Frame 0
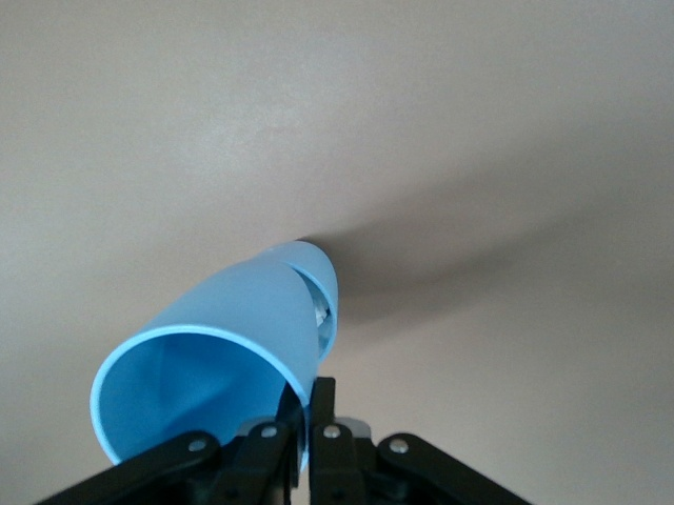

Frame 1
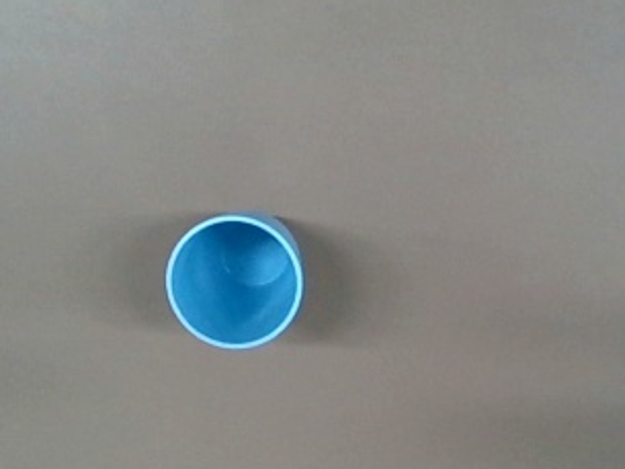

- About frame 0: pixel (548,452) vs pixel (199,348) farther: Pixel (548,452).
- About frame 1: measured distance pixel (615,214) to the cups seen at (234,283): 270 mm.
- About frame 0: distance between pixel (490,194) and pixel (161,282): 287 mm.
